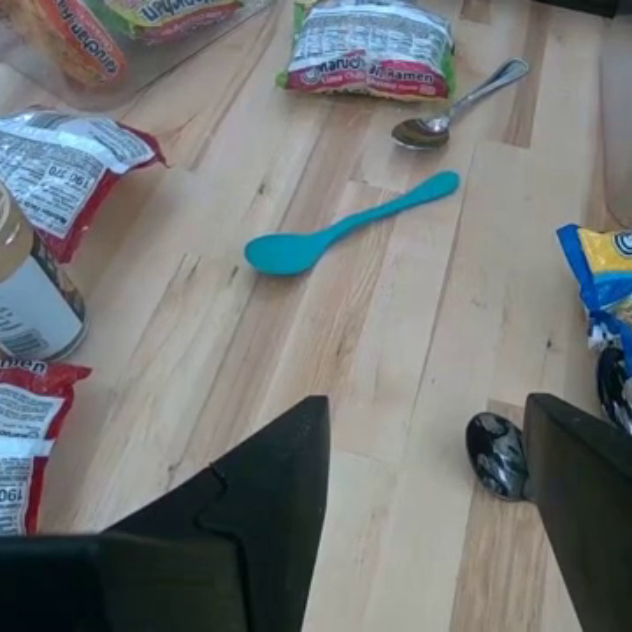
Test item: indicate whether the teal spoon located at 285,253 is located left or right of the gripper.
Left.
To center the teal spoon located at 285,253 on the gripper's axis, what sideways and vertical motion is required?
0.078 m to the left / 0.032 m down.
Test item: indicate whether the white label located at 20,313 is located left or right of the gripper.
Left.
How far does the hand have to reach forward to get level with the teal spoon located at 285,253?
0.281 m.
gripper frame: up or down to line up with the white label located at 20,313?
Down.
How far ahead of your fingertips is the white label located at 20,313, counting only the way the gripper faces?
0.176 m.
